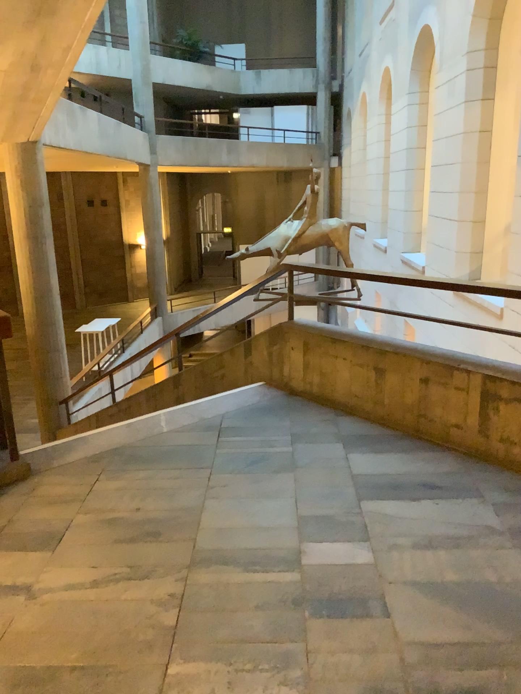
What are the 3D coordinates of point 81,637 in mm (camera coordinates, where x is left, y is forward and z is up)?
(614, 1989, -1028)

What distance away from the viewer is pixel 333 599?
6.99 ft

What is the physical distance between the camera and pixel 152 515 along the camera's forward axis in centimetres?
271

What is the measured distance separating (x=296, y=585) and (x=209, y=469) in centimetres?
105

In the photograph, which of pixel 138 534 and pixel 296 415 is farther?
pixel 296 415

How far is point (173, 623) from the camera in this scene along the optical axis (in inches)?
80.0

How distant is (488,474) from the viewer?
9.77 feet

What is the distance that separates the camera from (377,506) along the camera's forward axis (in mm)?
2730

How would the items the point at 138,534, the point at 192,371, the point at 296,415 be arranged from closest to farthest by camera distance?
the point at 138,534
the point at 296,415
the point at 192,371

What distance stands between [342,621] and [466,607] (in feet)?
1.49

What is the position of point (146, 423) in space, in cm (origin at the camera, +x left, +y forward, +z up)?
(74, 380, -55)

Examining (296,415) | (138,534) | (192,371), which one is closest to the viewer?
(138,534)

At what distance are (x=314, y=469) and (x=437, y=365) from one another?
93 cm

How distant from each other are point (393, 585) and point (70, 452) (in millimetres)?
2018

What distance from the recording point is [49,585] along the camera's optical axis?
2250 mm

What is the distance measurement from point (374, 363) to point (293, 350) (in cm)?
73

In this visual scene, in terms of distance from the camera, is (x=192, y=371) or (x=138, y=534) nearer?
(x=138, y=534)

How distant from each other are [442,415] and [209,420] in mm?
1476

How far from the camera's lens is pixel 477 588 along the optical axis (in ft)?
7.06

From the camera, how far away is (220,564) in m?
2.35

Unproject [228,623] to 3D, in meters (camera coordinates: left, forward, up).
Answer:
(0.11, 2.03, -1.00)

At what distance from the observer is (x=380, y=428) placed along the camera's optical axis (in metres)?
3.67

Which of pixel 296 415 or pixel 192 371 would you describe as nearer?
pixel 296 415
